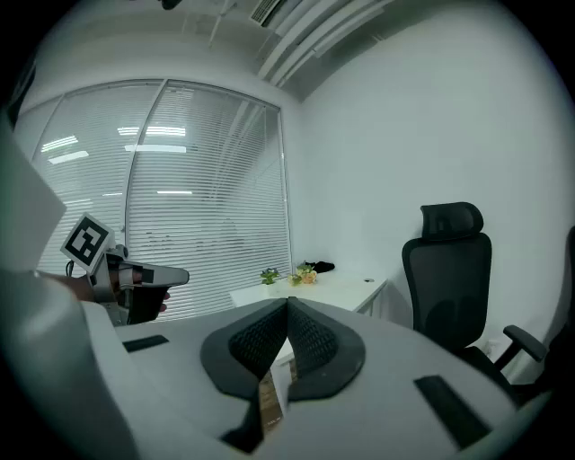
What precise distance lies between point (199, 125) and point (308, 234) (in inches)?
47.78

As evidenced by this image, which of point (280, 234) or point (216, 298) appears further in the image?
point (280, 234)

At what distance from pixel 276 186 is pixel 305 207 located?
308 millimetres

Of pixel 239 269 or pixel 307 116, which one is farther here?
pixel 307 116

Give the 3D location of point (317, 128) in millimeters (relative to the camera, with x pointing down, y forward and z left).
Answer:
(-1015, 1152, -295)

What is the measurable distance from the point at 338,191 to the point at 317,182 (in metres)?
0.253

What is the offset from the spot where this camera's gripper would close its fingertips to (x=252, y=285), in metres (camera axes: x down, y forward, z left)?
(0.323, 0.777, 0.241)

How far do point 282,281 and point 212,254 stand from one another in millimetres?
496

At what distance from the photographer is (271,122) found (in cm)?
109.2

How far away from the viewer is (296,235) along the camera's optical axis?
1.098 m

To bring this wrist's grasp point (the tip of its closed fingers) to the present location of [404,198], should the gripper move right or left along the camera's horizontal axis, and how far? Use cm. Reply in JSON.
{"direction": "right", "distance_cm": 68.8}

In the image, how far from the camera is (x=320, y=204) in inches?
46.91

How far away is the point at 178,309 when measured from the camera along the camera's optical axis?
59.4 cm

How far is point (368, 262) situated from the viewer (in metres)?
0.838

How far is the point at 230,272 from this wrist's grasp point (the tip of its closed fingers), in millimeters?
822

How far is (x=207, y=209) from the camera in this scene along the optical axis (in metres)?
0.762

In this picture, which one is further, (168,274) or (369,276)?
(369,276)

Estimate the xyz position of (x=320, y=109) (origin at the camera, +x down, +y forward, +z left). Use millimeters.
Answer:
(-1244, 1096, -330)

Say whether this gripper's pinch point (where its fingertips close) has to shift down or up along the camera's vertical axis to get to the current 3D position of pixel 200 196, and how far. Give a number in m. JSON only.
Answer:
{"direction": "up", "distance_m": 0.266}

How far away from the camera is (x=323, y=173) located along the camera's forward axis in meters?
1.137

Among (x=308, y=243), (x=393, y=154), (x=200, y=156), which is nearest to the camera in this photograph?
(x=393, y=154)

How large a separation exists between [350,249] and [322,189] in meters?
0.577

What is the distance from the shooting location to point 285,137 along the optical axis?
44.72 inches

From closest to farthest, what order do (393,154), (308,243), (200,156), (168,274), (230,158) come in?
(168,274), (393,154), (200,156), (230,158), (308,243)

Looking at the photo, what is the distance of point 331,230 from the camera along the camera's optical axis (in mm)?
1107

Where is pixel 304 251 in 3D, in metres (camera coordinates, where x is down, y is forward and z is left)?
(0.172, 1.131, -0.136)

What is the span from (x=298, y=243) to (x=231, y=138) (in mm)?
972
